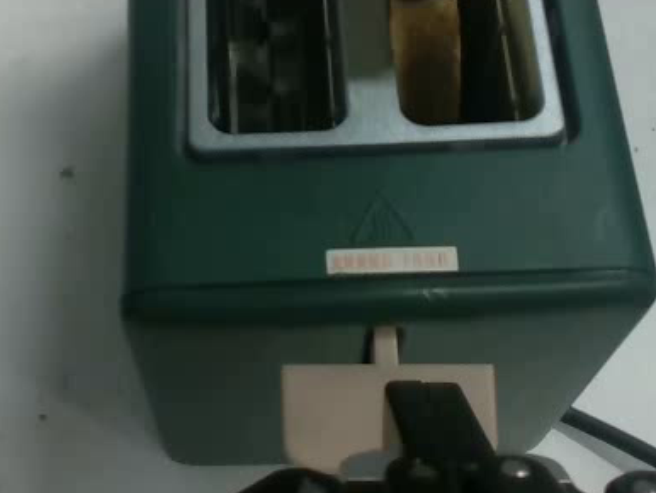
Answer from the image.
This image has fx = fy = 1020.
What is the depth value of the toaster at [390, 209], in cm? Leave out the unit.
24.4

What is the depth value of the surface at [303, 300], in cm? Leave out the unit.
23.5

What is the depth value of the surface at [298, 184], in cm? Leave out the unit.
24.5

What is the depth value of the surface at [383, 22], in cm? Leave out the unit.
26.6

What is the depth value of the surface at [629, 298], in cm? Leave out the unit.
24.3

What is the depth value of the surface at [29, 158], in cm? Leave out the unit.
43.3

